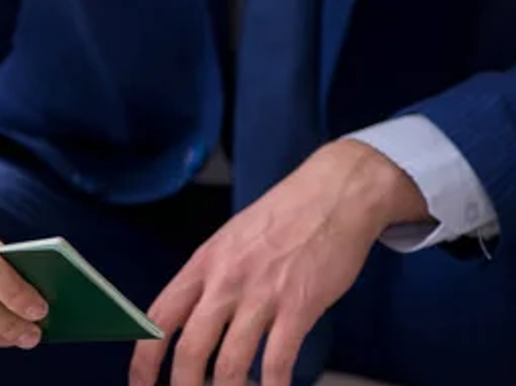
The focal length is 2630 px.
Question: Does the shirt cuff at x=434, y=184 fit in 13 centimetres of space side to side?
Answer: Yes

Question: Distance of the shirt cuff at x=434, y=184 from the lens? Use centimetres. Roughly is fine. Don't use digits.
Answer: One hundred fifty-eight centimetres

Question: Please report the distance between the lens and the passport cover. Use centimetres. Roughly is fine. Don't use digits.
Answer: One hundred thirty-five centimetres

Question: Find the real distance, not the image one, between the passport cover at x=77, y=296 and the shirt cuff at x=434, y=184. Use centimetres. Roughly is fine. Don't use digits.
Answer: Thirty-three centimetres

